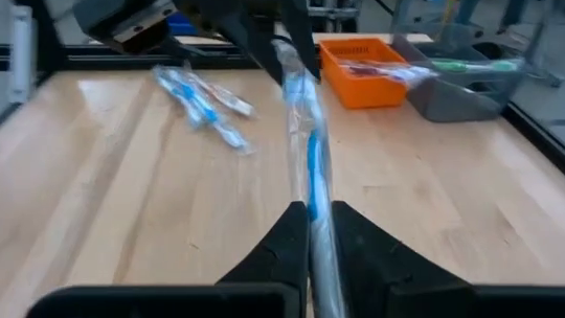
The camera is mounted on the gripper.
Prompt: depth from camera for the spot at pixel (295, 271)
Response: 6.2 centimeters.

Prompt: What's the depth of the spot at pixel (118, 281) in this frame?
Response: 28.3 centimeters.

Prompt: I want to know how far the spot at pixel (199, 78) is from the camera.
Response: 55.4 centimeters.

Prompt: Where along the depth axis is the spot at pixel (386, 48), counting from the camera?
Response: 56.3 centimeters.

Prompt: How far away does the spot at pixel (511, 184) sit from the point where this was shot?
Response: 38.9 centimeters.

Prompt: From the camera, how far is the spot at pixel (411, 221)?
Response: 34.4 centimeters.

Prompt: How far is the spot at pixel (16, 183) from me, looking through this camera?
Response: 36.9 centimeters.

